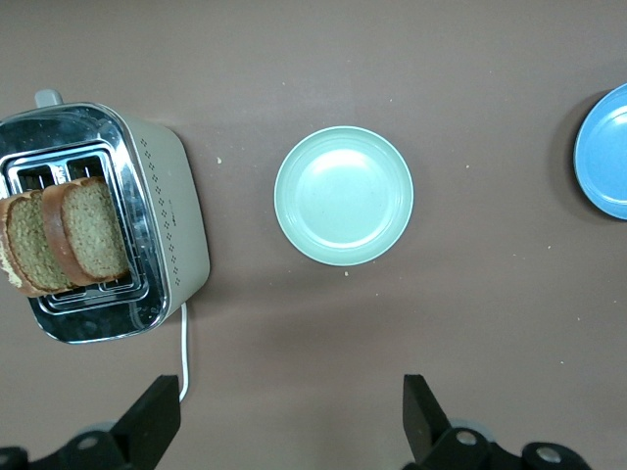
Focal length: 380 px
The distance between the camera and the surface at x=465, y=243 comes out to 57.2 centimetres.
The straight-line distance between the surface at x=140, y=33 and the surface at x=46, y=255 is 34.2 centimetres.
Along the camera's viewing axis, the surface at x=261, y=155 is 55.4 centimetres out.
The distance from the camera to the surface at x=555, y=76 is 53.5 centimetres.
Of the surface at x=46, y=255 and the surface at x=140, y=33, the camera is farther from the surface at x=140, y=33.
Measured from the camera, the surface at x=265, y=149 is 55.3 centimetres away.
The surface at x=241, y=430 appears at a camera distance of 62.2 centimetres.
